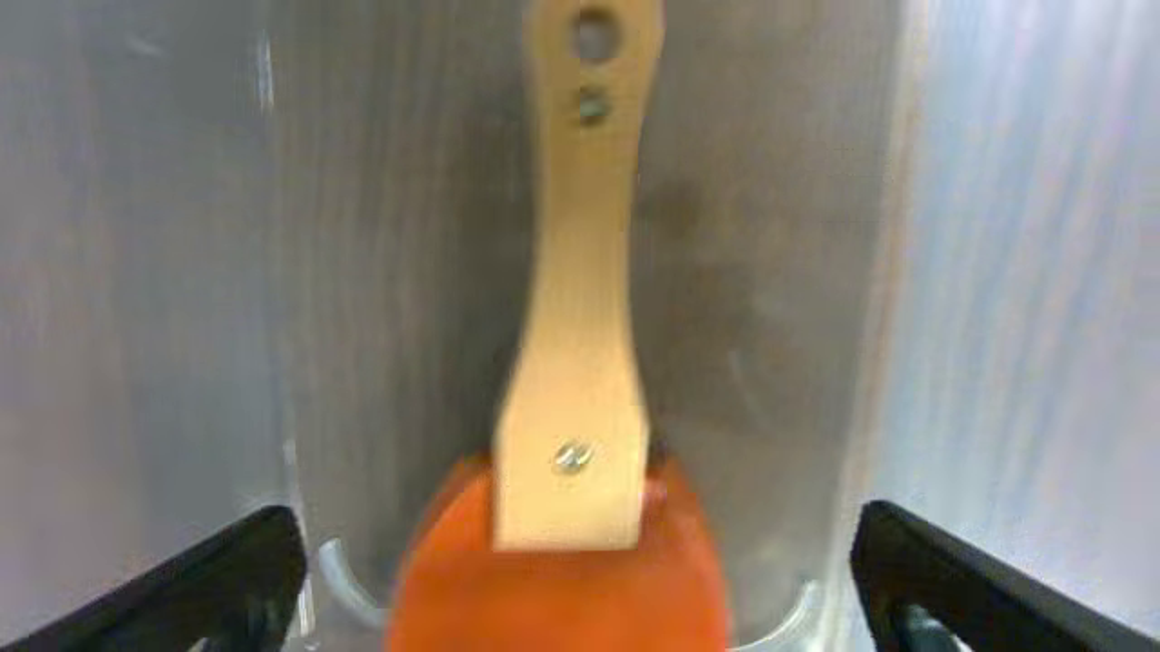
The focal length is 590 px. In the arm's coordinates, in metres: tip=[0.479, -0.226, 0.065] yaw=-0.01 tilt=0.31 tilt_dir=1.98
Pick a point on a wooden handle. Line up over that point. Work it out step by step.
Wooden handle: pixel (573, 417)
Spot straight below the gripper: (605, 428)
Error right in the picture ≈ -0.007 m
Error up in the picture ≈ 0.002 m
Picture right, in the arm's axes = (cos(yaw), sin(yaw)) = (cos(-0.01), sin(-0.01)) = (1.000, -0.010)
Picture up, in the arm's axes = (-sin(yaw), cos(yaw)) = (0.010, 1.000)
Move = error right · picture right + error up · picture up = -0.007 · (1.000, -0.010) + 0.002 · (0.010, 1.000) = (-0.007, 0.002) m
New position = tip + move = (0.479, -0.226) + (-0.007, 0.002) = (0.472, -0.224) m
Length of the move = √((-0.007)² + 0.002²) = 0.007 m
Lined up already (within 0.02 m)? 0.007 < 0.02, so yes
